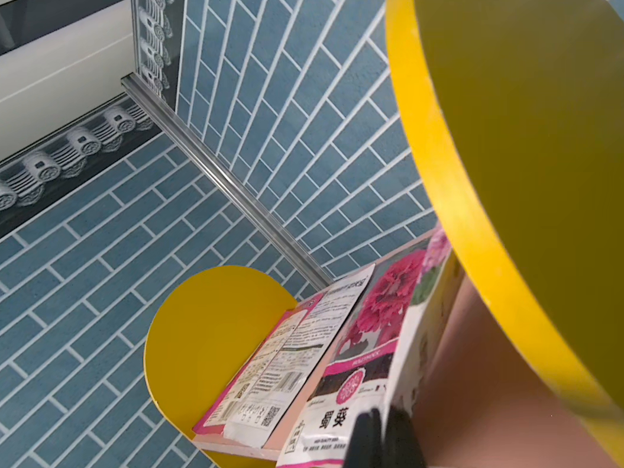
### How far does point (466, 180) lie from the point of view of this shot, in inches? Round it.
Depth: 3 inches.

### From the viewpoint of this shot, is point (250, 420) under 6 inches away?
no

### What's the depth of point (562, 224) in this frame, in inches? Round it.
Somewhere near 4 inches.

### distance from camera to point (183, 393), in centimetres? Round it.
Its depth is about 51 centimetres.

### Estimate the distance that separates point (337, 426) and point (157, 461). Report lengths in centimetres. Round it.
roughly 68 centimetres

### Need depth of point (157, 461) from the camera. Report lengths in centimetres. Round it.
It's roughly 78 centimetres from the lens.

